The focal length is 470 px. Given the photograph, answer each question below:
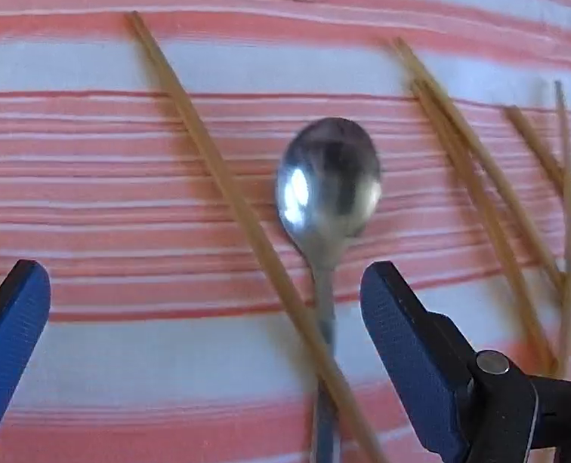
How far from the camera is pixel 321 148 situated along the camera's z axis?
140mm

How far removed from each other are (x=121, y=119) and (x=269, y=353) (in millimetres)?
91

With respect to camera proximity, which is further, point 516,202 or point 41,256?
point 516,202

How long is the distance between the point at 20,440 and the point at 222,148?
113 millimetres

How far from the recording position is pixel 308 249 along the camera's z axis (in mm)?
147

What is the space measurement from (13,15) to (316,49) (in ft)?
0.429

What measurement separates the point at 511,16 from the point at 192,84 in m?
0.227

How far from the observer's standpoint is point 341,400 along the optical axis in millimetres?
131

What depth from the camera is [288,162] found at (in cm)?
14.3

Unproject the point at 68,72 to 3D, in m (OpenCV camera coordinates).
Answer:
(-0.078, -0.057, 0.149)

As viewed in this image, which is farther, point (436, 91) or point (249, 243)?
point (436, 91)

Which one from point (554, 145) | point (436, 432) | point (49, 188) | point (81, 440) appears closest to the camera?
point (436, 432)

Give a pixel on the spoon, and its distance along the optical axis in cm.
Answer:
[330, 183], 14.2 cm

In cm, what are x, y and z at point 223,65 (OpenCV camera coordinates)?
(-2.3, -6.4, 17.1)

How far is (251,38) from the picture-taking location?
0.181 m

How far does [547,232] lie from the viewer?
0.188m

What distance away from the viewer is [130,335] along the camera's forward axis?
12.3 centimetres

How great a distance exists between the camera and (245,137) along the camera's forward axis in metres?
0.160
